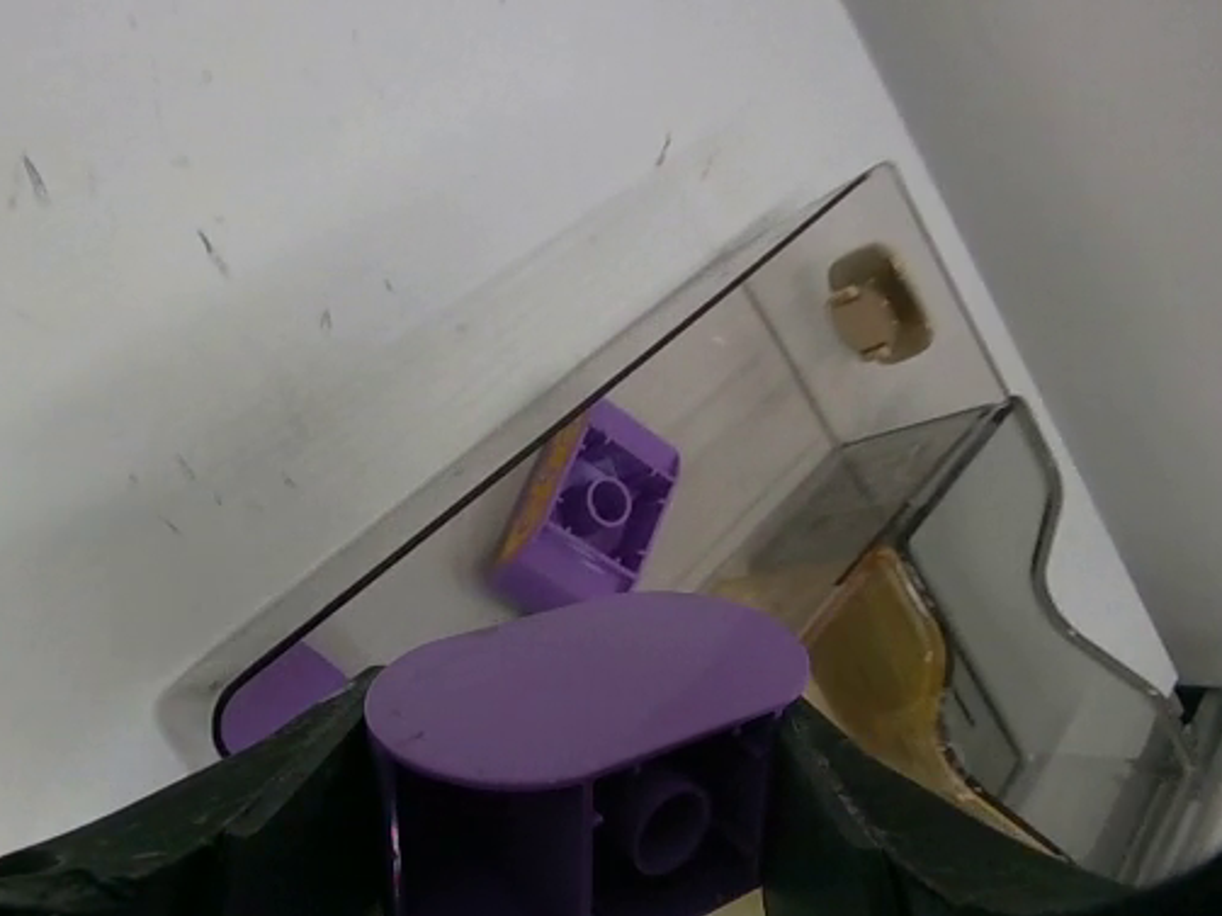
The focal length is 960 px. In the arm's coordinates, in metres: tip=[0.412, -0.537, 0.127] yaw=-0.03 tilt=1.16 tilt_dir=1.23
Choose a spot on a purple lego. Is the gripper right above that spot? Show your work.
Purple lego: at (574, 754)
Going straight down, the gripper lands at: (575, 698)
Offset right in the picture ~ -0.020 m
Offset up in the picture ~ -0.010 m
Picture right, in the arm's axes = (cos(yaw), sin(yaw)) = (cos(-0.03), sin(-0.03)) = (1.000, -0.030)
Picture up, in the arm's axes = (-sin(yaw), cos(yaw)) = (0.030, 1.000)
Move = offset right * picture right + offset up * picture up = -0.020 * (1.000, -0.030) + (-0.010) * (0.030, 1.000) = (-0.020, -0.009) m
Goal = tip + move = (0.412, -0.537) + (-0.020, -0.009) = (0.392, -0.546) m
Length of the move = sqrt((-0.020)**2 + (-0.009)**2) = 0.022 m
Lined up (within 0.02 m)? 0.022 >= 0.02, so no
